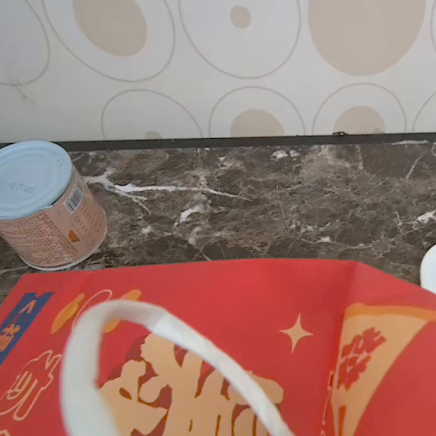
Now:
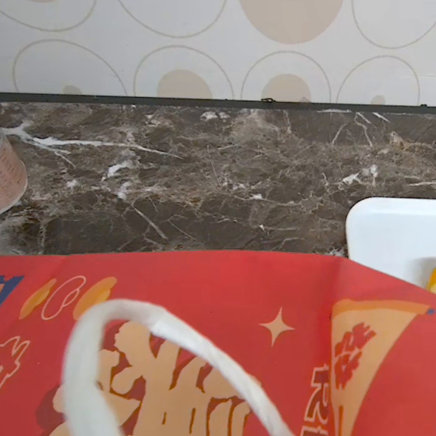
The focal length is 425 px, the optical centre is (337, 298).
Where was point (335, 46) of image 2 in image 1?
[411, 74]
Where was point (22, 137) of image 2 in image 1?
[105, 184]
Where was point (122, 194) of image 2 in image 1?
[192, 239]
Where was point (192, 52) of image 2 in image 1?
[264, 91]
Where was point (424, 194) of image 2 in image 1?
out of view
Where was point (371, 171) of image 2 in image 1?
out of view
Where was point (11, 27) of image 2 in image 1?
[99, 81]
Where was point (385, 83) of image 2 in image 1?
out of view
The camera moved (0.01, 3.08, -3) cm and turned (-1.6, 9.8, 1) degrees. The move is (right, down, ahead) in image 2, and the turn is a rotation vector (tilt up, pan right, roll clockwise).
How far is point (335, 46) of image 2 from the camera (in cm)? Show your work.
Same point in image 1: (411, 74)
Lens distortion: small, but non-square pixels can throw off triangulation
Estimated depth ≈ 45.9 cm
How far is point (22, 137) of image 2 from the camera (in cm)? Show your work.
Same point in image 1: (105, 184)
Lens distortion: small, but non-square pixels can throw off triangulation
Estimated depth ≈ 38.6 cm
